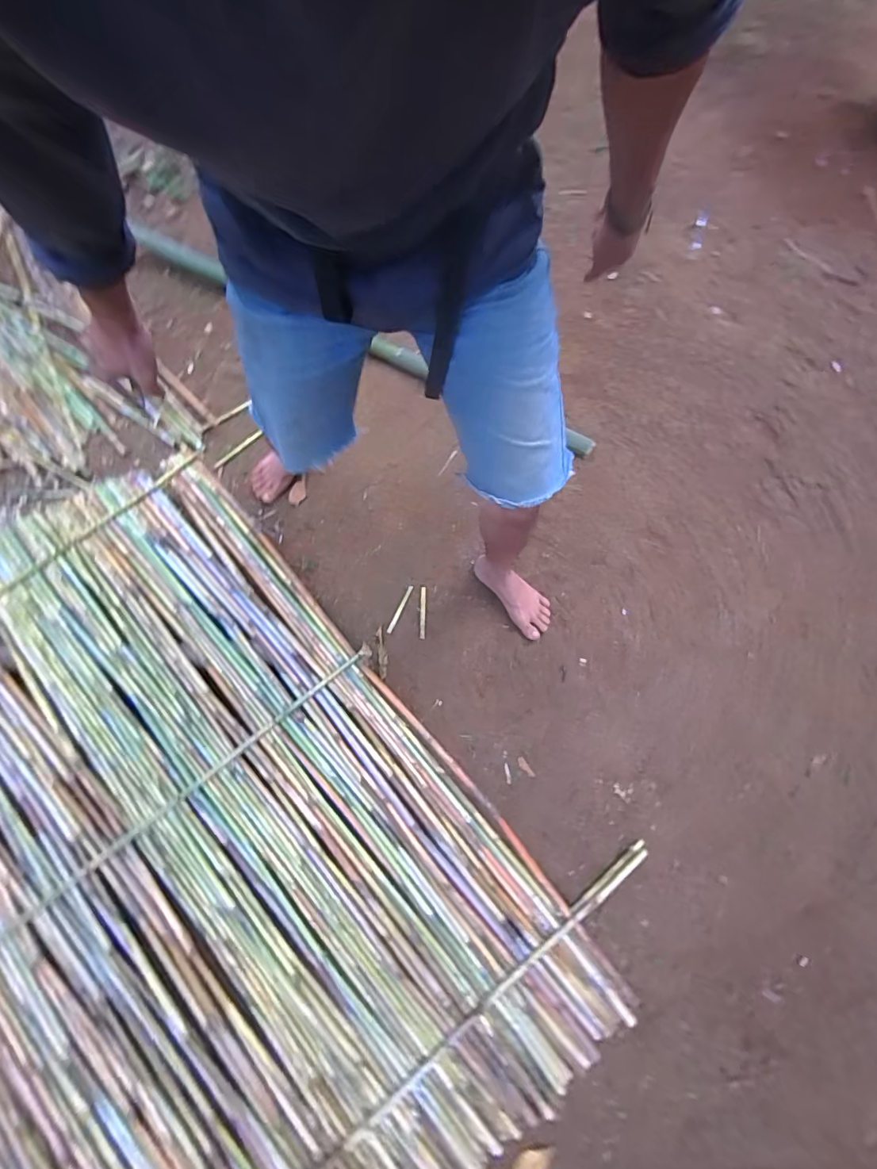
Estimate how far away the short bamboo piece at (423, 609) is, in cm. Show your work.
Opposite edges: (423, 586), (422, 639)
True span ≈ 13.2 cm
Span in pixels = √((423 − 422)² + (639 − 586)²) = 53 px
Focal length ≈ 480 px
Depth = focal length × true span ÷ span in pixels = 480 × 13.2 ÷ 53 = 119.5 cm
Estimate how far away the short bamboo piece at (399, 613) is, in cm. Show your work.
Opposite edges: (412, 585), (387, 634)
True span ≈ 13.7 cm
Span in pixels = √((412 − 387)² + (634 − 585)²) = 55 px
Depth = focal length × true span ÷ span in pixels = 480 × 13.7 ÷ 55 = 119.6 cm
